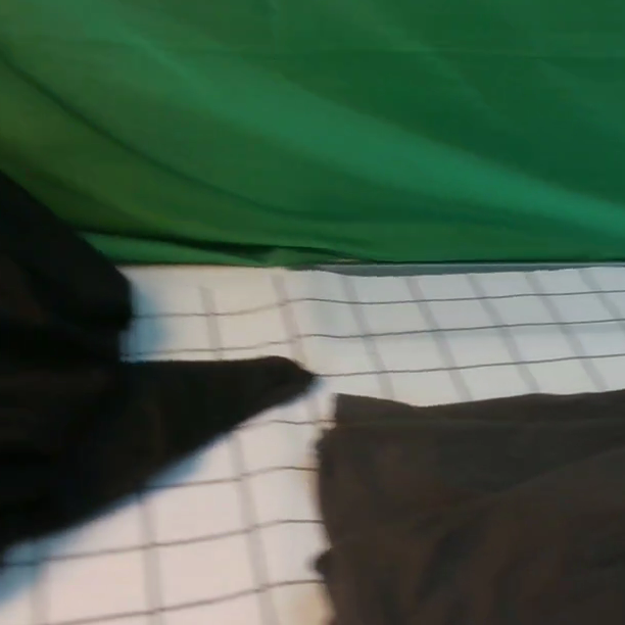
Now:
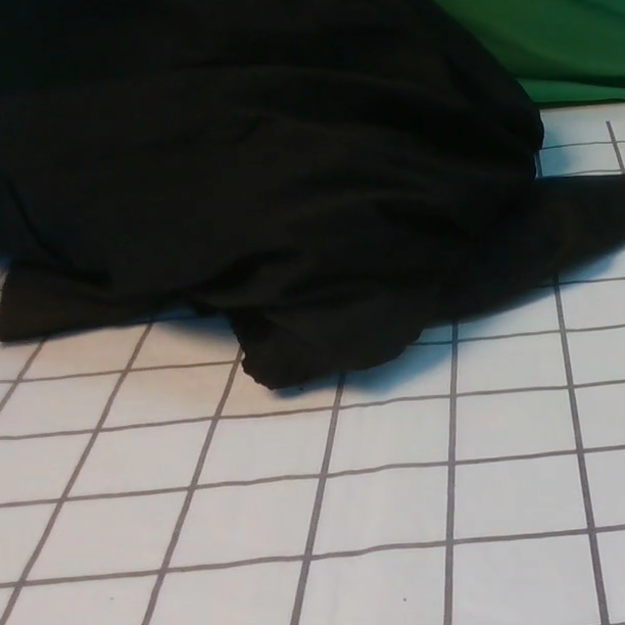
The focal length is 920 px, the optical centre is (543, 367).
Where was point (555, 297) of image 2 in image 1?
[141, 506]
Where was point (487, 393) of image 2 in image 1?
[69, 624]
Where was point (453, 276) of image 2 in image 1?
[36, 500]
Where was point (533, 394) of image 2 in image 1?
[115, 623]
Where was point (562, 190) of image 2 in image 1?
[151, 384]
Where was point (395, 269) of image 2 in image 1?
out of view
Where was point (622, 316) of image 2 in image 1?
[206, 527]
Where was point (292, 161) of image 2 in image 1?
out of view
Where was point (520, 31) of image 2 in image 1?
[116, 201]
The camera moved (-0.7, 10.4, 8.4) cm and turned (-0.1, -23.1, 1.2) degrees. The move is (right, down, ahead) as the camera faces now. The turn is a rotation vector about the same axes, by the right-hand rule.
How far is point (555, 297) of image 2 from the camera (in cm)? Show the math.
Match in image 1: (141, 506)
Lens distortion: small
Corrected for the turn = (141, 506) rotated by (0.1, 23.1, -1.2) degrees = (538, 497)
Disparity in y = 497 - 297 = 200 px
Pixels from centre = 497 - 367 = 130 px
Depth = (focal length * move down - pixels from centre * move ahead) / disparity = (920 * 10.4 - 130 * 8.4) / 200 = (9568 - 1092) / 200 = 8476 / 200 = 42.4 cm
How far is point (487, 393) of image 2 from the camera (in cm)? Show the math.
Match in image 1: (69, 624)
Lens distortion: small
Corrected for the turn = (69, 624) rotated by (0.1, 23.1, -1.2) degrees = (481, 600)
Disparity in y = 600 - 393 = 207 px
Pixels from centre = 600 - 367 = 233 px
Depth = (focal length * move down - pixels from centre * move ahead) / disparity = (920 * 10.4 - 233 * 8.4) / 207 = (9568 - 1957.2) / 207 = 7610.8 / 207 = 36.8 cm
